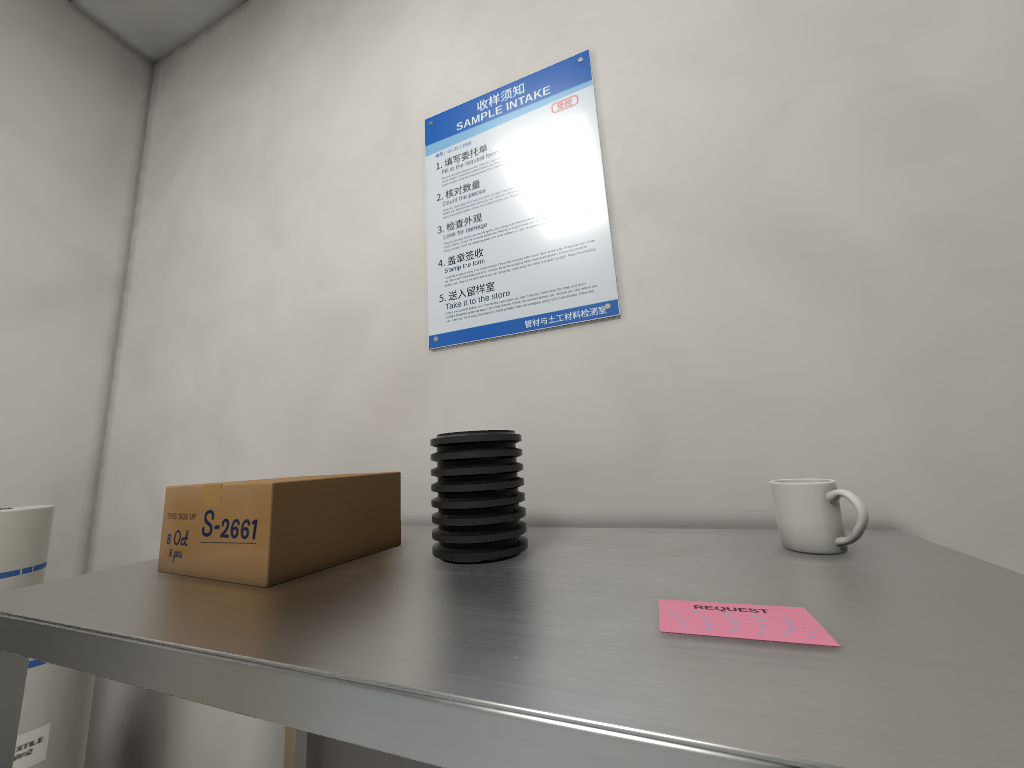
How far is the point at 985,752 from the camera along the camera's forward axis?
0.19 meters

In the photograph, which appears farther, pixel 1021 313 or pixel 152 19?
pixel 152 19

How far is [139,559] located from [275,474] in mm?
708

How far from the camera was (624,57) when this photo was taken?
3.149ft

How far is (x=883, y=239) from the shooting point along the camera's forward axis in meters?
0.71

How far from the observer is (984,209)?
2.172 ft

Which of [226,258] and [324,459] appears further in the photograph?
[226,258]

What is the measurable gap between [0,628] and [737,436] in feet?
3.70

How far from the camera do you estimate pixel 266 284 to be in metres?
1.34

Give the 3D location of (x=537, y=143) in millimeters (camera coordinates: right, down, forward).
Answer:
(66, -625, 1009)

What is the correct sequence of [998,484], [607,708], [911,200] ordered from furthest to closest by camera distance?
[911,200] → [998,484] → [607,708]

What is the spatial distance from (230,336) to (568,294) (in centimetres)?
121.5

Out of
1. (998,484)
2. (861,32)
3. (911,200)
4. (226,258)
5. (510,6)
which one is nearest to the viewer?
(998,484)

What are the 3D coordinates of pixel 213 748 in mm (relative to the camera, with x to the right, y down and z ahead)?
(-857, 1046, 1115)

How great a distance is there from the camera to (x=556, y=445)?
2.874ft

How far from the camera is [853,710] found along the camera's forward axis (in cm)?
22.4

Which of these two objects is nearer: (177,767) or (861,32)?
(861,32)

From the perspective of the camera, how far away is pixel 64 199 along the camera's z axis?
5.082ft

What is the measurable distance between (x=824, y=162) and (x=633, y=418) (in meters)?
0.62

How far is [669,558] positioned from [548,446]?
1.225 feet

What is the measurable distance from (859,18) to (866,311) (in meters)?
0.61

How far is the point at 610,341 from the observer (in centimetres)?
86.6

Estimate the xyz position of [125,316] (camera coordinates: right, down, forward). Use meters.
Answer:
(-1.647, -0.288, 1.655)
